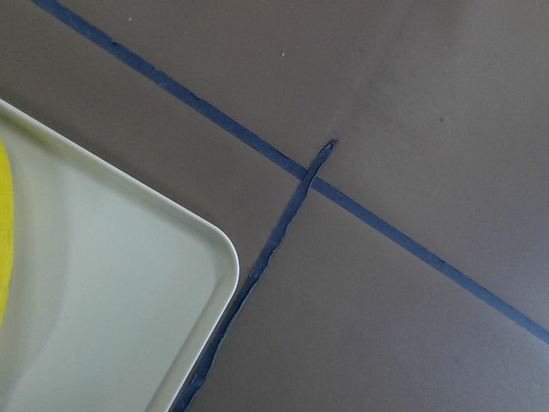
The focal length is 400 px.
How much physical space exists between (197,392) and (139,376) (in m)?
0.041

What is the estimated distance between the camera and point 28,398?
23.9 centimetres

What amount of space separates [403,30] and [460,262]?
0.668 ft

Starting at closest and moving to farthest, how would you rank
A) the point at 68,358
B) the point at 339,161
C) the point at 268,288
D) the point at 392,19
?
the point at 68,358 < the point at 268,288 < the point at 339,161 < the point at 392,19

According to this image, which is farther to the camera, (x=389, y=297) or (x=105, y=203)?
(x=389, y=297)

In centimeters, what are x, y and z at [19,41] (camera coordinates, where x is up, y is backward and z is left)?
(10.7, -25.3, 16.3)

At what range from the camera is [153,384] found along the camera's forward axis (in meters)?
0.259

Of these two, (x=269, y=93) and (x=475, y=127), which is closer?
(x=269, y=93)

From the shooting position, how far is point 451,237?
340 millimetres

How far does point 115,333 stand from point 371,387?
0.632 ft

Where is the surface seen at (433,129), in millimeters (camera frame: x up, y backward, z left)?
(68, -342, -136)

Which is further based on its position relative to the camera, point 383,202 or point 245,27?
point 383,202

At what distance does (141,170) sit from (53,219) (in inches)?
2.42

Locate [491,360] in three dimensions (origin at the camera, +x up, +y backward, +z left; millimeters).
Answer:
(-131, -342, -187)

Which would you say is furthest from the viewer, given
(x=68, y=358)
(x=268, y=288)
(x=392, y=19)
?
(x=392, y=19)

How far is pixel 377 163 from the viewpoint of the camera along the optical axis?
1.062 ft

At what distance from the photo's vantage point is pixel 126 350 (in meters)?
0.256

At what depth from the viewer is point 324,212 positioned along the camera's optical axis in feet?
1.006

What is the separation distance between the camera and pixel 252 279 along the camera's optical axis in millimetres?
287

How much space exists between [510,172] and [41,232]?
1.252 ft

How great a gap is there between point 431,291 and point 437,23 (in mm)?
233

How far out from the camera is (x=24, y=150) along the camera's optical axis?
248 millimetres

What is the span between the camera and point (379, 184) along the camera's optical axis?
1.059 ft
